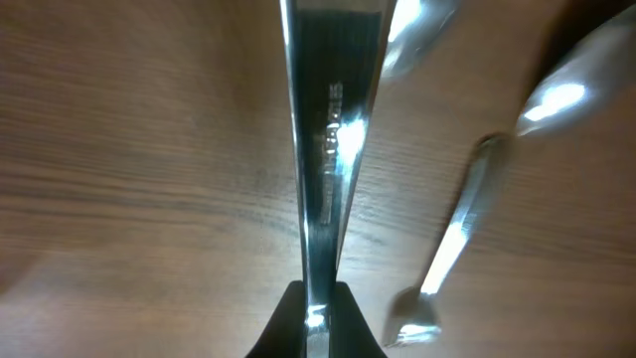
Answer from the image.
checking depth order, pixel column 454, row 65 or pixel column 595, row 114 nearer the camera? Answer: For pixel column 454, row 65 versus pixel column 595, row 114, closer to the camera is pixel column 454, row 65.
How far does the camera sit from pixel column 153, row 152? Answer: The camera sees pixel column 153, row 152 at a depth of 148 mm.
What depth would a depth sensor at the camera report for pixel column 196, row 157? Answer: The z-distance from the camera to pixel column 196, row 157 is 152 mm.
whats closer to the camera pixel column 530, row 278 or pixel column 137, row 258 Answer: When pixel column 530, row 278 and pixel column 137, row 258 are compared by distance to the camera, the closer is pixel column 137, row 258.
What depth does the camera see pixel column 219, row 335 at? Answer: Pixel column 219, row 335 is at a depth of 226 mm.
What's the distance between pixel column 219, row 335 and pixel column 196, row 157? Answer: The actual distance between pixel column 219, row 335 and pixel column 196, row 157 is close to 142 mm.
